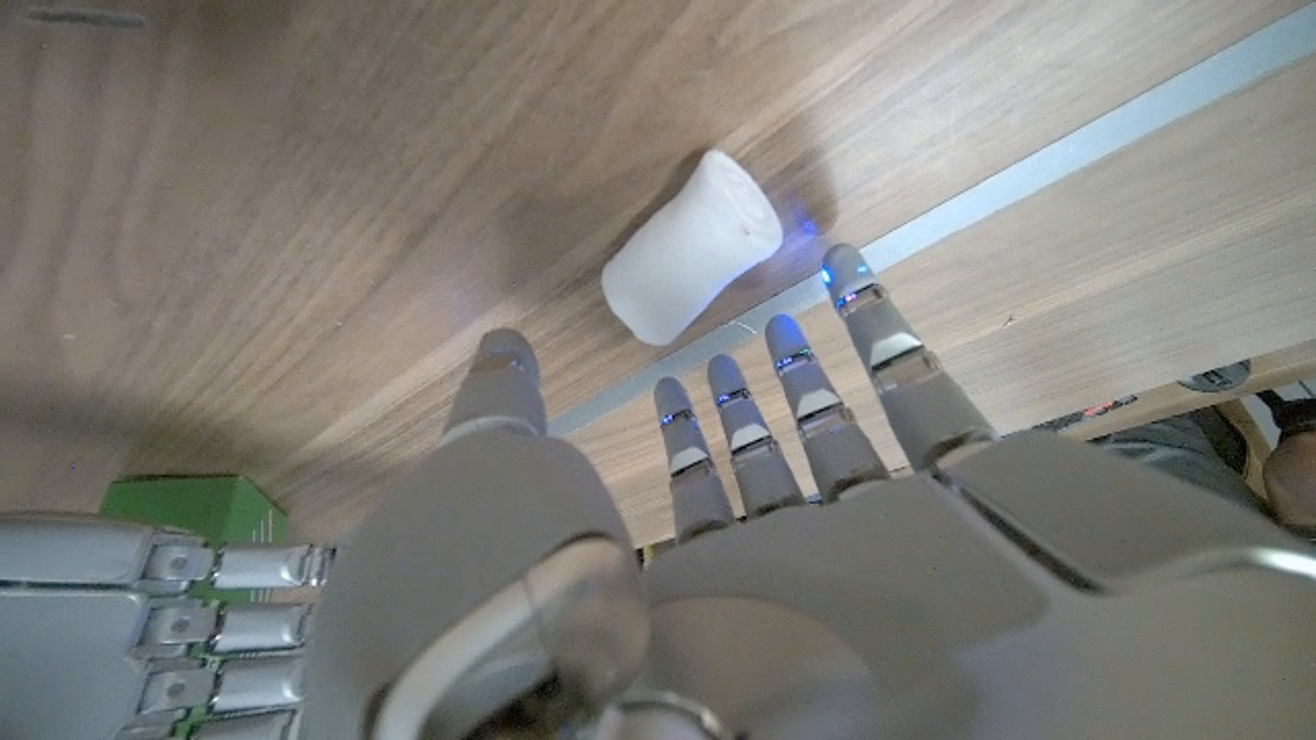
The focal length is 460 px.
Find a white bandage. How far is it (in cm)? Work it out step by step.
Position in the image: (710, 235)
Endpoints: (622, 319), (756, 186)
Size in the image = sqrt((756 - 622)^2 + (319 - 186)^2) = 189 px
True size: about 5.7 cm
Distance from the camera = focal length * true size / size in the image = 460 * 5.7 / 189 = 13.9 cm
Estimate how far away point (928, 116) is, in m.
0.137
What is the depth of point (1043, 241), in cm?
18.6
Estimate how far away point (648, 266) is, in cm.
14.3
